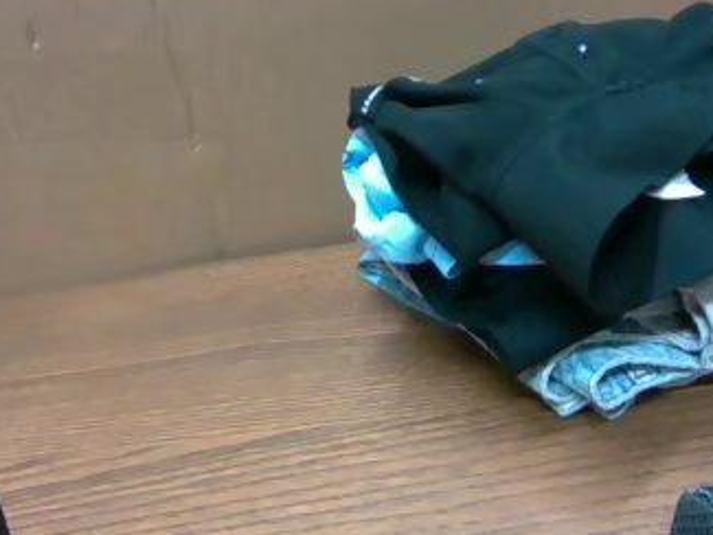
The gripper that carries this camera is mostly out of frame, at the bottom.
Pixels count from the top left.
Q: Do I correct left or right to get aligned with the black garment at column 525, row 145?
(A) right
(B) left
A: (A) right
Q: Please estimate how far the black garment at column 525, row 145 lies ahead of the gripper tips along its pointing axis.
(A) 250mm
(B) 55mm
(C) 117mm
A: (A) 250mm
